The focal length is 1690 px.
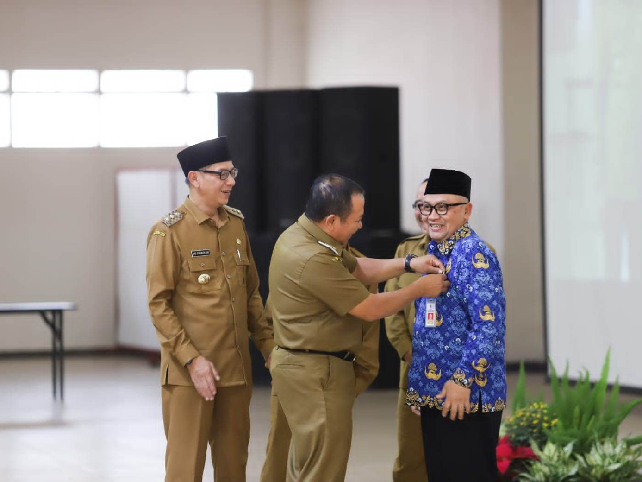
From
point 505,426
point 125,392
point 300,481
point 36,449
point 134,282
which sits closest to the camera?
point 300,481

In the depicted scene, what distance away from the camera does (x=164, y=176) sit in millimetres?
19144

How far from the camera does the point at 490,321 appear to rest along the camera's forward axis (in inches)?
222

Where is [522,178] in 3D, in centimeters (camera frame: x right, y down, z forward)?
(206, -64, 1726)

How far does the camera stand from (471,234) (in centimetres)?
604

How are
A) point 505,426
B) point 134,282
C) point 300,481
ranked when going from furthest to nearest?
point 134,282 → point 505,426 → point 300,481

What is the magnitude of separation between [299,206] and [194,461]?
27.1 ft

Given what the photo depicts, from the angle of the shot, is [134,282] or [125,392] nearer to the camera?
[125,392]

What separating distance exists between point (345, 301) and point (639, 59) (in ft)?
23.7

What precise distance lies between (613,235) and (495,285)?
24.5 ft

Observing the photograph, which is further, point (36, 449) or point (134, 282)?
point (134, 282)

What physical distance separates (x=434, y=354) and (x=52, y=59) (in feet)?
49.7

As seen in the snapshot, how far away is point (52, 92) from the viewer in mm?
20568

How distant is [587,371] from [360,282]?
1.70 metres

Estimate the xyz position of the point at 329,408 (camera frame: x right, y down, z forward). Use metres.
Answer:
(0.03, 0.61, 6.11)

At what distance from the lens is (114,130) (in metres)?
20.8

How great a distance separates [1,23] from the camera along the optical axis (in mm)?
20223

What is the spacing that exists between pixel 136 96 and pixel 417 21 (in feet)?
15.0

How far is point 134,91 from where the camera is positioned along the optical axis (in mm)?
20909

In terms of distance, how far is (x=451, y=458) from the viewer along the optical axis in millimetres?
5925

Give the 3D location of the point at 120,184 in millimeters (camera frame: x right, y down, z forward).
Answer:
(-2416, -684, 20348)

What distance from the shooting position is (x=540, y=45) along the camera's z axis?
1429cm

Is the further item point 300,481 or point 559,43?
point 559,43
